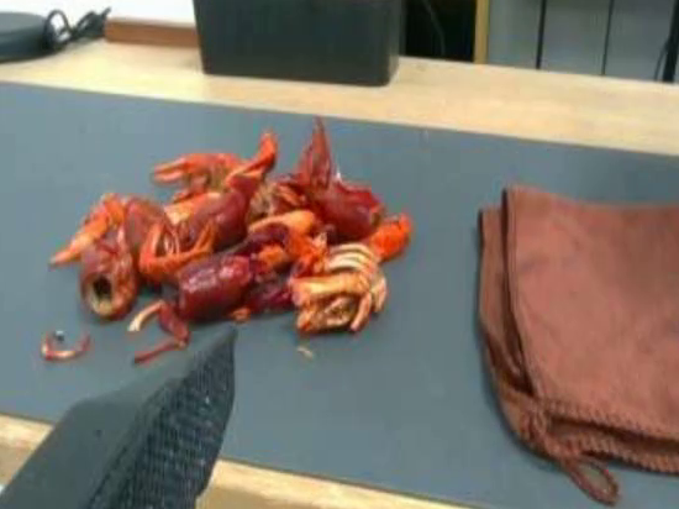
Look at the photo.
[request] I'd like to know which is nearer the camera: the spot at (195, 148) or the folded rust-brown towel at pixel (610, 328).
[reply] The folded rust-brown towel at pixel (610, 328).
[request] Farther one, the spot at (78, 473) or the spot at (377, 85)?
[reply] The spot at (377, 85).
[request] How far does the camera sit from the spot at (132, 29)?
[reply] 0.918 m.
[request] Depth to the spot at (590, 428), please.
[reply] 0.245 m.
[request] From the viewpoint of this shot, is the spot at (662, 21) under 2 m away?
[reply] No.
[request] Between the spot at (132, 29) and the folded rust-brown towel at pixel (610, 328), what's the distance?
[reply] 0.797 m.
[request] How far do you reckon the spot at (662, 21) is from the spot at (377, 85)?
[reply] 2.205 m.
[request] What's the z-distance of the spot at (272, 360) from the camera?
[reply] 0.316 m.
